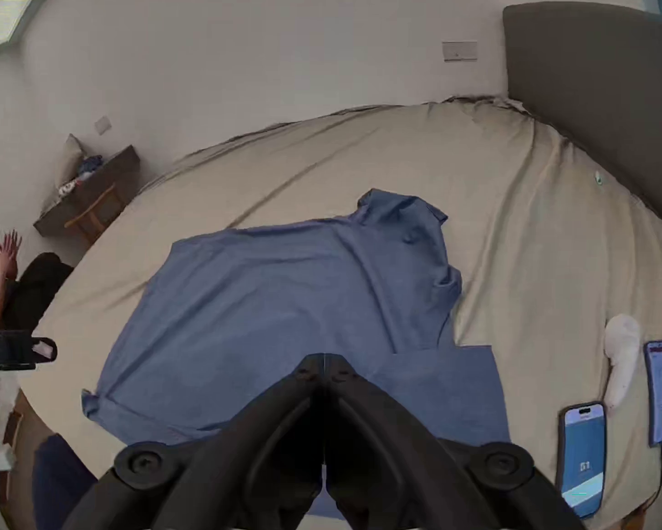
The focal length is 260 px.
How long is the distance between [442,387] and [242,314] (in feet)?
1.013

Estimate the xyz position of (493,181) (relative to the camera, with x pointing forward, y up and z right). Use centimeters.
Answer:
(49.5, 18.4, 37.1)

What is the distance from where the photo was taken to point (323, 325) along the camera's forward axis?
1.173 feet

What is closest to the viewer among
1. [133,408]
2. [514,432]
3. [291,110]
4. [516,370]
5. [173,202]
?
[514,432]

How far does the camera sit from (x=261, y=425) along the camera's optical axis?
64 millimetres

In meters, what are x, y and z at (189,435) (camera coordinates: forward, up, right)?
(0.264, -0.231, -0.185)

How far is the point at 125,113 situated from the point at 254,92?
90.9cm

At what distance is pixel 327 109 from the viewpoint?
1138 mm

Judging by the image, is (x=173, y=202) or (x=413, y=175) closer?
(x=413, y=175)

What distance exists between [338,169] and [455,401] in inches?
24.14

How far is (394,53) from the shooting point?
2.959 feet

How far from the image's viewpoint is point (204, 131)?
1227mm

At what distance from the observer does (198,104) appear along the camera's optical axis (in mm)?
1106

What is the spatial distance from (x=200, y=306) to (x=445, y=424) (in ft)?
1.385

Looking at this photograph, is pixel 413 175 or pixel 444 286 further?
pixel 413 175

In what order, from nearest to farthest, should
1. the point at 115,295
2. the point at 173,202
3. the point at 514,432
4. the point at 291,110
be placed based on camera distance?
the point at 514,432, the point at 115,295, the point at 173,202, the point at 291,110

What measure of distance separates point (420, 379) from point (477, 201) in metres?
0.372

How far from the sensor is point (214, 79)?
1.011 m

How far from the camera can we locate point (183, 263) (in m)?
0.531

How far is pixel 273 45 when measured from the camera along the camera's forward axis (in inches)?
35.41

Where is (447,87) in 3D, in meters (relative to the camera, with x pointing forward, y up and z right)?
(0.988, 0.859, 0.579)

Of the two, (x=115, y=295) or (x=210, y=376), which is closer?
(x=210, y=376)

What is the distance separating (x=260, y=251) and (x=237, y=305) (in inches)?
5.09
